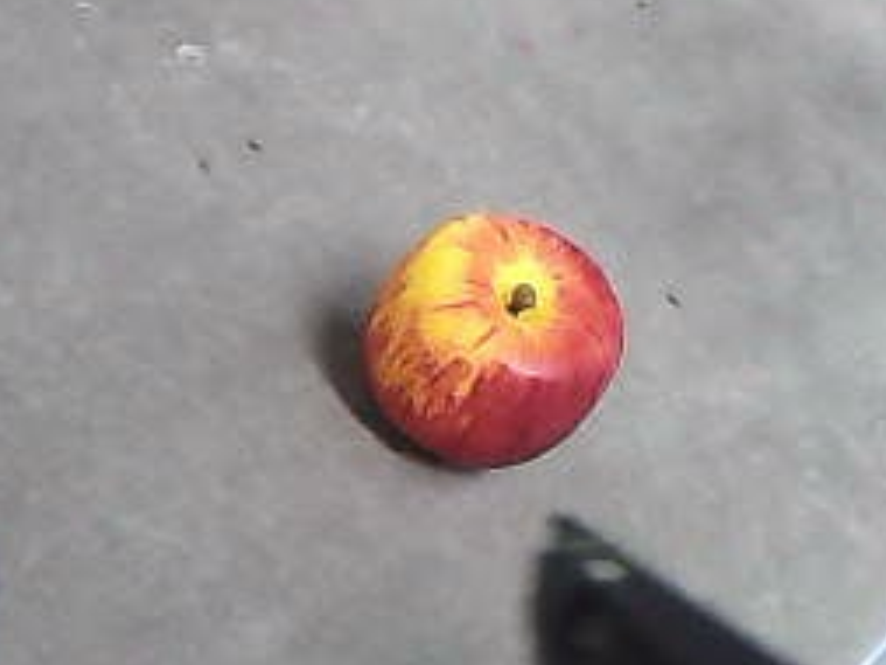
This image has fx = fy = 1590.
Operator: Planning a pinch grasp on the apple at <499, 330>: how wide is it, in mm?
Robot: My estimate is 74 mm.
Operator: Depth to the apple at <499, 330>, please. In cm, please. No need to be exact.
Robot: Somewhere near 44 cm.
